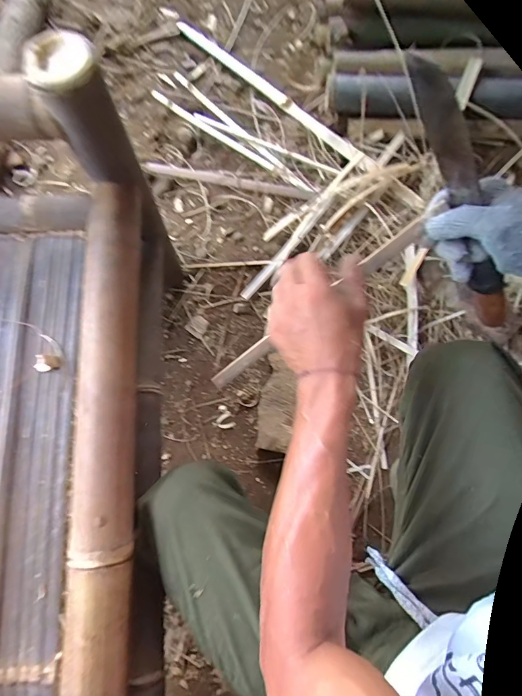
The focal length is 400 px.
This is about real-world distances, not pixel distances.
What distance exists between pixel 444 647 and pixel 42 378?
51.4cm

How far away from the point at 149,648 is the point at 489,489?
45.5cm

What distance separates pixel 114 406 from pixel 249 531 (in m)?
0.21

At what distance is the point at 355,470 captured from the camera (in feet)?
2.38

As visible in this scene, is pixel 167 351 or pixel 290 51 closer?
pixel 167 351

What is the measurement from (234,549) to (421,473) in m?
0.23

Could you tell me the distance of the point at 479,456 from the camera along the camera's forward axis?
16.76 inches

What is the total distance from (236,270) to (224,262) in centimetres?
3.3

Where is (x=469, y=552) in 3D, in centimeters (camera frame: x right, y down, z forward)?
(22.2, 21.8, 42.1)

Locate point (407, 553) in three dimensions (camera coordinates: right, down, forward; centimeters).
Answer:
(17.0, 23.8, 45.9)

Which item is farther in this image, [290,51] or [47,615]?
[290,51]

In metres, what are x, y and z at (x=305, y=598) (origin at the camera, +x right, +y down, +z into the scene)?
(0.033, 0.187, 0.295)

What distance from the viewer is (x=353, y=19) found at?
0.81 m

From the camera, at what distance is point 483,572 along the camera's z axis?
16.20 inches

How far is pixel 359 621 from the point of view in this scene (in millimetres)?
444

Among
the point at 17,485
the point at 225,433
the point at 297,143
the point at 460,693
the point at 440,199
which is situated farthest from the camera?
the point at 297,143

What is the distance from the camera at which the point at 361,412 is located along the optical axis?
30.12 inches

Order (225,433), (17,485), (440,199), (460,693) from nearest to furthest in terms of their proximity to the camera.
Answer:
(460,693)
(440,199)
(17,485)
(225,433)

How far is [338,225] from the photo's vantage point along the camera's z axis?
853mm

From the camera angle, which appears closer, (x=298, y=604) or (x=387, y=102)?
(x=298, y=604)

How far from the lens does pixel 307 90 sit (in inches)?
37.34

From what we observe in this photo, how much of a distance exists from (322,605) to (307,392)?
16.3cm

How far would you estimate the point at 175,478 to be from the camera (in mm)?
471
